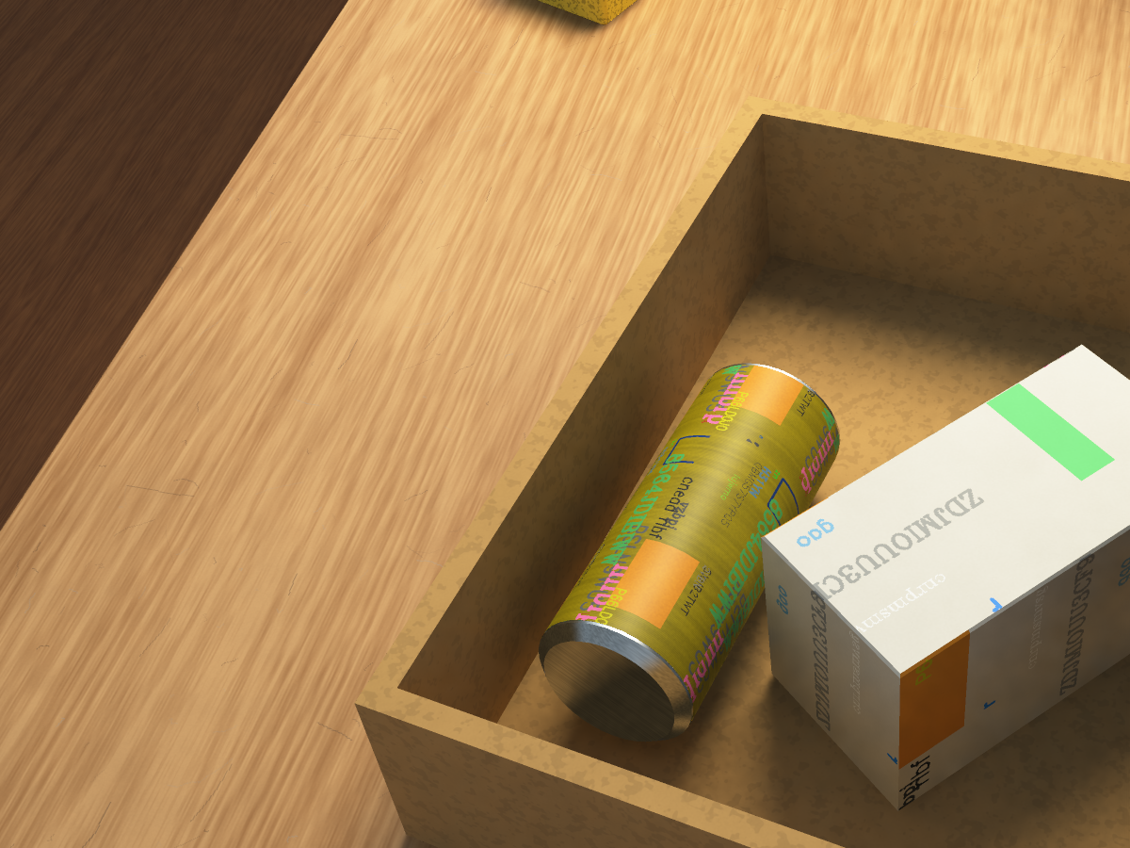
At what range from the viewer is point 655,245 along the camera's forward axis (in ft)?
2.01

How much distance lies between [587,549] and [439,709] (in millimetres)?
129

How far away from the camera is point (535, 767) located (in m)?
0.47

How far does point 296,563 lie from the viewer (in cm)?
63.1

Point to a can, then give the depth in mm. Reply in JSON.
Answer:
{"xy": [688, 555], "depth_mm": 533}

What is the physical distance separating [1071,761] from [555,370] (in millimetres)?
255

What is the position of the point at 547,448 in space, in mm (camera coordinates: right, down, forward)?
(-6, 8, 551)

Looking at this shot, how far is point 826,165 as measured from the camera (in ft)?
2.16

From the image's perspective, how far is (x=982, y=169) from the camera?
2.057 feet

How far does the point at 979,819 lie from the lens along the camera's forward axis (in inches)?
20.52

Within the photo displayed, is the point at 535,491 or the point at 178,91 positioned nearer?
the point at 535,491

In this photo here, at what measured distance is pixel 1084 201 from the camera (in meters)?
0.62

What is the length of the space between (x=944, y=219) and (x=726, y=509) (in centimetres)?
17.5

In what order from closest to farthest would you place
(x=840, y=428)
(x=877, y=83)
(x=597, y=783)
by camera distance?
(x=597, y=783)
(x=840, y=428)
(x=877, y=83)

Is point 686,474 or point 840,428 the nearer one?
point 686,474

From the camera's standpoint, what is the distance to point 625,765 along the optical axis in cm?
55.1

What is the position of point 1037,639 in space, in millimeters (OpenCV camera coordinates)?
(140, 64, 508)

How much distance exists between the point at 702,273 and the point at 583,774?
0.772 ft
